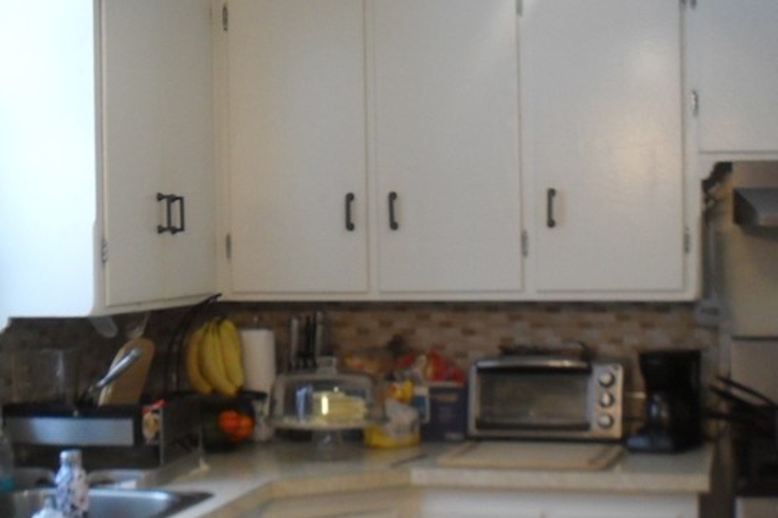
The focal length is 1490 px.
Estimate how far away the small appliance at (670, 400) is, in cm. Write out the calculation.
Edge pixels: (665, 348), (665, 452)
Real span: about 26.5 cm
Span in the image = 452 - 348 = 104 px
Distance from the camera = focal length * real span / span in the image = 1490 * 26.5 / 104 = 379.7 cm
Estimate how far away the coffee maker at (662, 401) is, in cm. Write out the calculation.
Edge pixels: (665, 348), (665, 453)
Real span: about 26.7 cm
Span in the image = 453 - 348 = 105 px
Distance from the camera = focal length * real span / span in the image = 1490 * 26.7 / 105 = 378.9 cm
